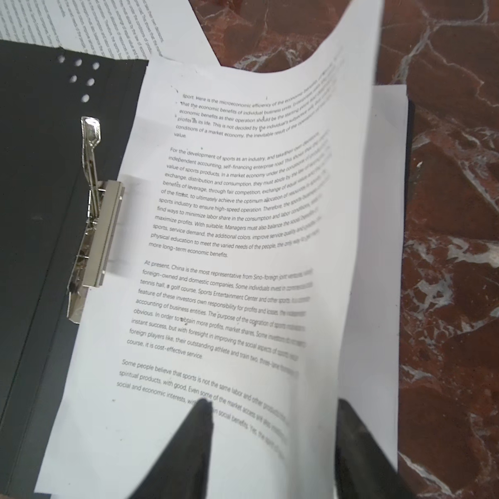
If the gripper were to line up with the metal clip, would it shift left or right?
Left
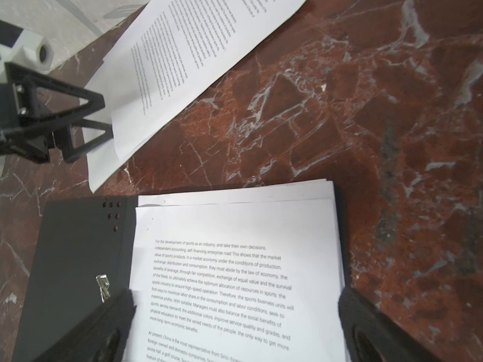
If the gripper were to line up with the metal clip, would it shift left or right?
Left
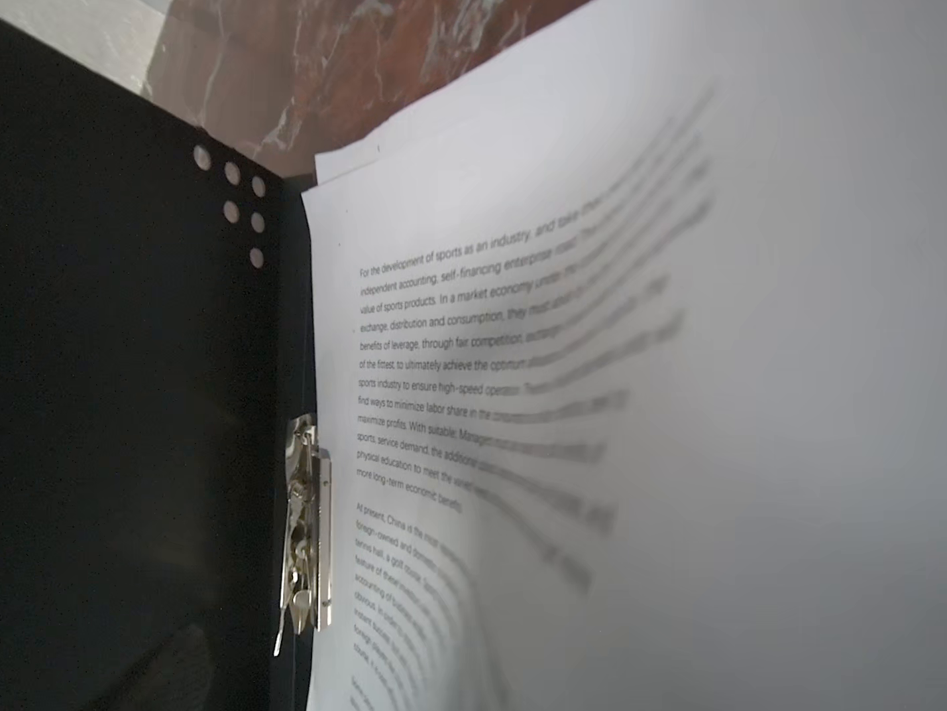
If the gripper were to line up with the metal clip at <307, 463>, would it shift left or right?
Left
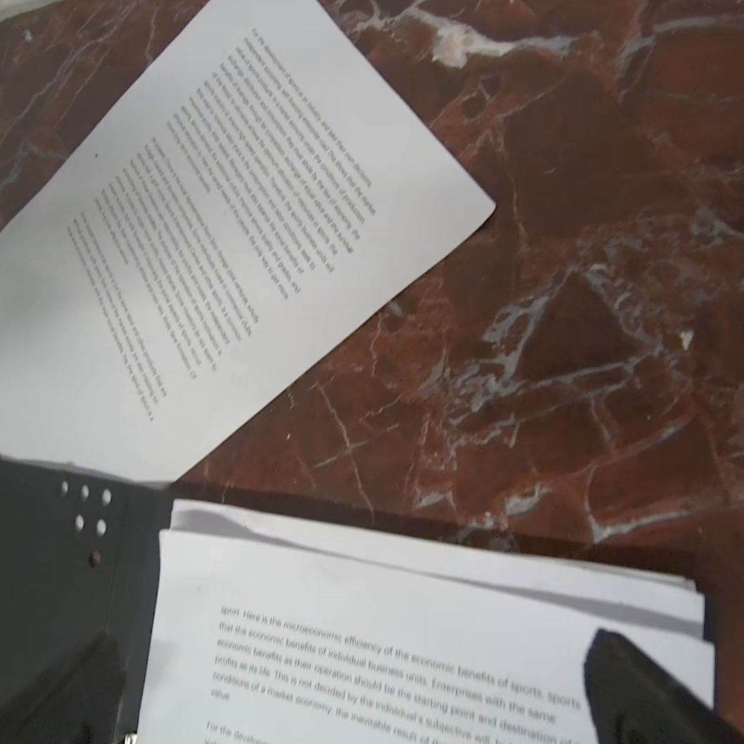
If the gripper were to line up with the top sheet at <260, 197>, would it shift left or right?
Left
